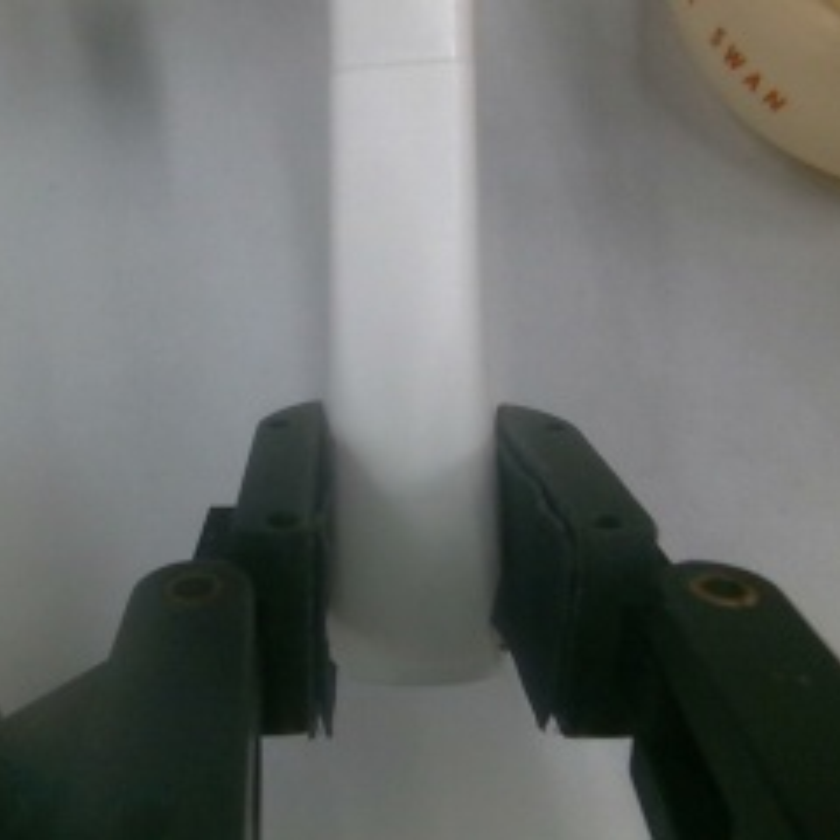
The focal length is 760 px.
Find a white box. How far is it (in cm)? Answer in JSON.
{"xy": [400, 330], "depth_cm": 9.0}
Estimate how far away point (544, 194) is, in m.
0.149
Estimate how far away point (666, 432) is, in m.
0.139
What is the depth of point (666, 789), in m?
0.064
